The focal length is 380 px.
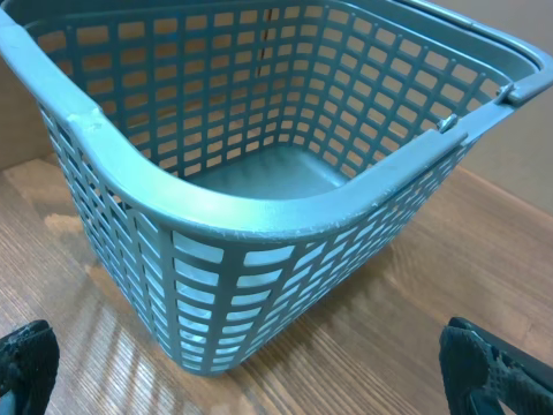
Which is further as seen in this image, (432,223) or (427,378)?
(432,223)

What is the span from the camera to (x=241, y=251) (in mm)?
165

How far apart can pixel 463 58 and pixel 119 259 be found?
40.7 centimetres

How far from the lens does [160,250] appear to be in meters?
0.179

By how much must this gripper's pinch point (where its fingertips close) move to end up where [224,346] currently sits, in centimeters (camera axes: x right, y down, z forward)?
(-3.1, 6.7, 17.3)

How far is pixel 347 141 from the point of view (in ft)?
1.822

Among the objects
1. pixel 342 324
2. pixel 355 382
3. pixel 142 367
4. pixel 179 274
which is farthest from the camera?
pixel 342 324

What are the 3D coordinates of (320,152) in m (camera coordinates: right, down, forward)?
(0.068, -0.086, 0.595)

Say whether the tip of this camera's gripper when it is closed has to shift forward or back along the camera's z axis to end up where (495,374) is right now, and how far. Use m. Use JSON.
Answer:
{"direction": "back", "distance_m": 0.020}

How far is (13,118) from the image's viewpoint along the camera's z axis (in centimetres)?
47.1

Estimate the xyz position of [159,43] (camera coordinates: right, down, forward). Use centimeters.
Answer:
(-11.4, -16.0, 35.6)

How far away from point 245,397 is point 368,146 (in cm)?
36.0

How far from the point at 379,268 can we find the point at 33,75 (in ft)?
1.481

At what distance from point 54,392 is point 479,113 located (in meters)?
0.405

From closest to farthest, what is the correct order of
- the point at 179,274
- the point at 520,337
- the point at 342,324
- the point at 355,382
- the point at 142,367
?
the point at 179,274 < the point at 142,367 < the point at 355,382 < the point at 342,324 < the point at 520,337

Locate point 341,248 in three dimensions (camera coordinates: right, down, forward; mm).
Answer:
(43, 28, 256)

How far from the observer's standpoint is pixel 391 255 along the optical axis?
53.3 cm

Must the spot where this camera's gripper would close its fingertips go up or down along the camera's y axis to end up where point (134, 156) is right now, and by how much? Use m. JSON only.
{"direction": "up", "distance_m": 0.053}

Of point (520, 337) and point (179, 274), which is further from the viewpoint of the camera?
point (520, 337)

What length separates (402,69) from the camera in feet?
1.544

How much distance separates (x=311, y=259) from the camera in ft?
0.713

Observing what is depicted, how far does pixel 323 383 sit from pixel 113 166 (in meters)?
0.333

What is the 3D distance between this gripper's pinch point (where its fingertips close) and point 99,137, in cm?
9.8

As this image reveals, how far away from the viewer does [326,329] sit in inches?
16.79

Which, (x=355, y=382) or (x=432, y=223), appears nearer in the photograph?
(x=355, y=382)

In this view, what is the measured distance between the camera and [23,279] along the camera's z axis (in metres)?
0.388

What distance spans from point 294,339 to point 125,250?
0.236 metres
